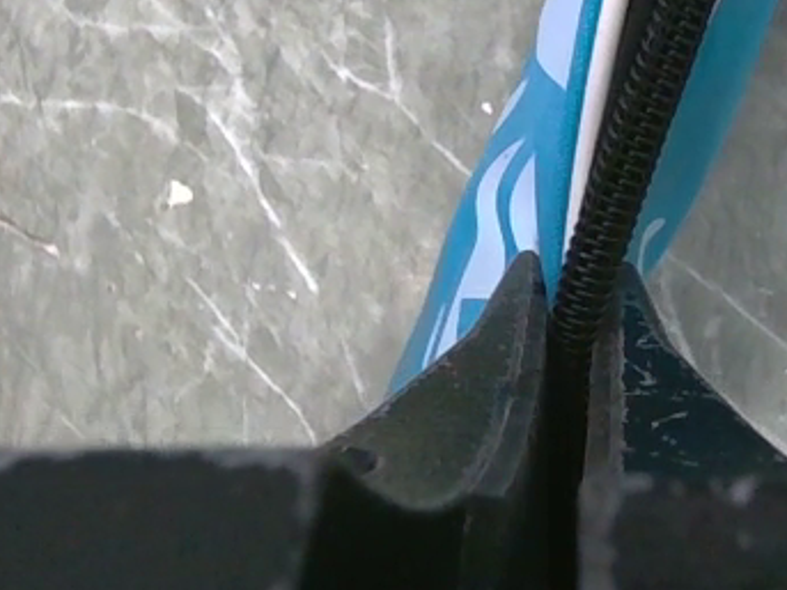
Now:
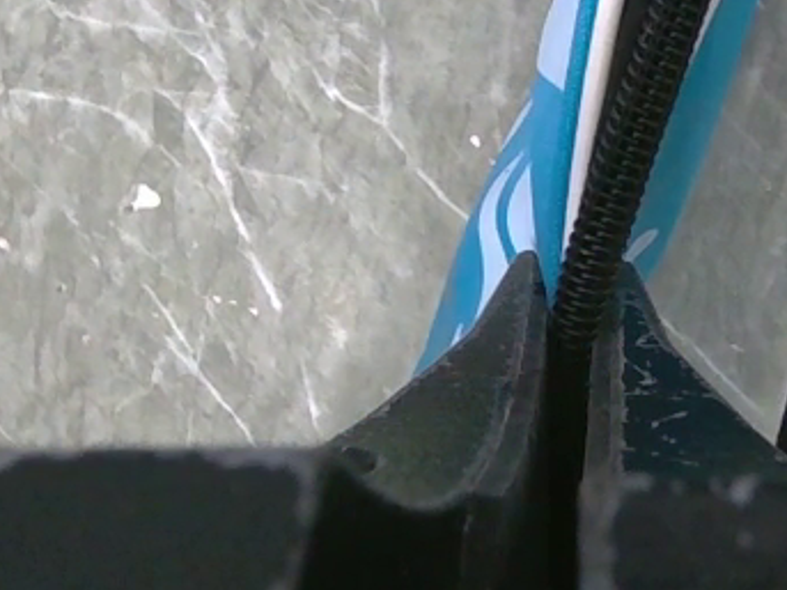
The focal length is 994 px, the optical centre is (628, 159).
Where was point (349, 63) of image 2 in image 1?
[356, 42]
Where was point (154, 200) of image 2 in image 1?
[187, 195]
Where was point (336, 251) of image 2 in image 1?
[363, 229]
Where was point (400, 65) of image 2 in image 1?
[405, 39]
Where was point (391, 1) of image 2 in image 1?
out of view
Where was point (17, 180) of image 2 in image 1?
[59, 188]
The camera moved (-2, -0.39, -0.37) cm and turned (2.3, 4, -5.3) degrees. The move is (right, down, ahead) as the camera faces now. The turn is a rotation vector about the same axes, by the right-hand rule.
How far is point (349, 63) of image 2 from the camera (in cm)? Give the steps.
In image 1: (356, 42)
Lens distortion: small
Without the rotation = (356, 42) rotated by (-2.3, -4, 5.3) degrees = (292, 52)
Shift in x = 292 − 349 = -57 px
Pixels from centre = 292 − 628 = -336 px
Depth = (focal length × move right − pixels from centre × move ahead) ÷ shift = (994 × (-2) − (-336) × (-0.37)) ÷ (-57) = (-1988 − 124.32) ÷ (-57) = -2112.32 ÷ (-57) = 37.1 cm
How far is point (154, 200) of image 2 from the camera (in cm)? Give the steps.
In image 1: (187, 195)
Lens distortion: small
Without the rotation = (187, 195) rotated by (-2.3, -4, 5.3) degrees = (97, 191)
Shift in x = 97 − 154 = -57 px
Pixels from centre = 97 − 628 = -531 px
Depth = (focal length × move right − pixels from centre × move ahead) ÷ shift = (994 × (-2) − (-531) × (-0.37)) ÷ (-57) = (-1988 − 196.47) ÷ (-57) = -2184.47 ÷ (-57) = 38.3 cm
